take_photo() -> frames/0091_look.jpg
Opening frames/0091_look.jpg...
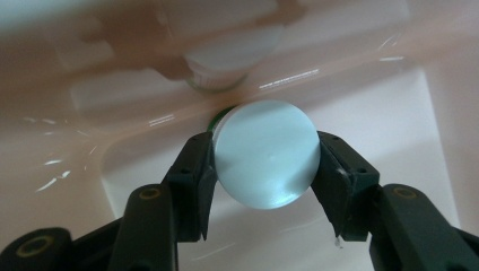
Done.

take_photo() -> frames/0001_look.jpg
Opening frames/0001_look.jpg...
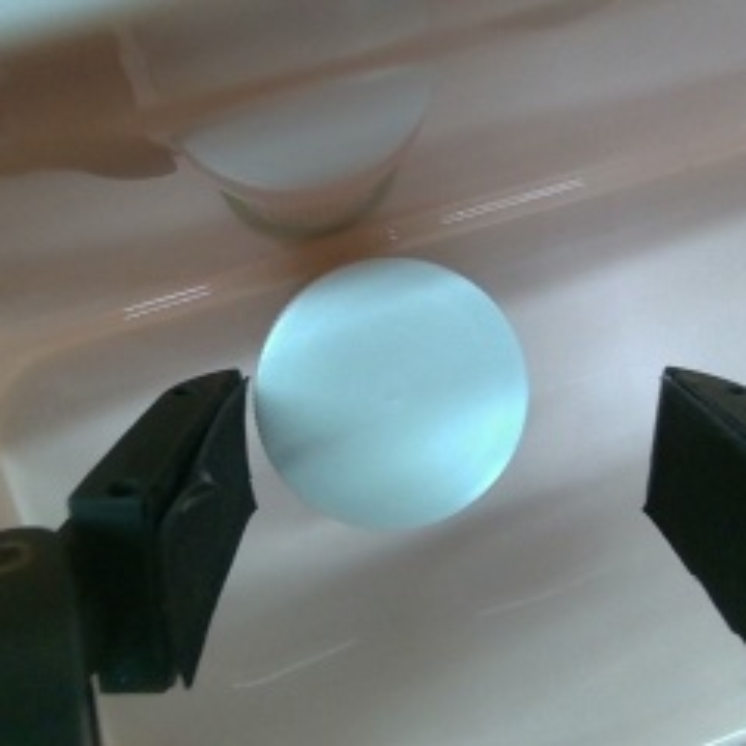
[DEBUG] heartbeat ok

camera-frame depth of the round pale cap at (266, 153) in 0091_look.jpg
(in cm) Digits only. 8.6
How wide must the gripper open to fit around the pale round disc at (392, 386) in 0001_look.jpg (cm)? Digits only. 3.4
